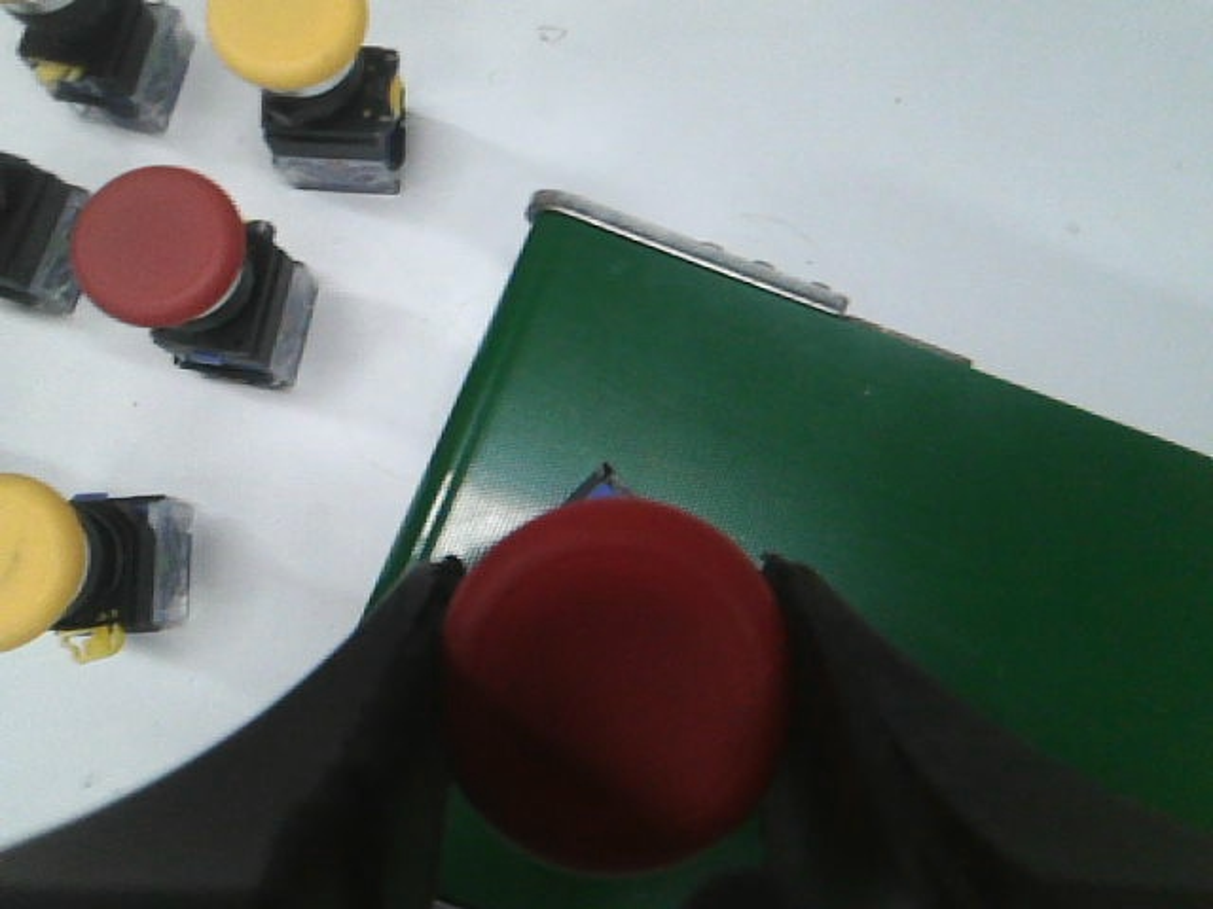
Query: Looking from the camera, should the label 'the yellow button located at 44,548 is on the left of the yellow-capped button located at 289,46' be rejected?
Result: no
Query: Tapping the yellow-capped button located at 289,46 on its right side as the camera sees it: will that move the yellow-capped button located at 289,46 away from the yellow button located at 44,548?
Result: no
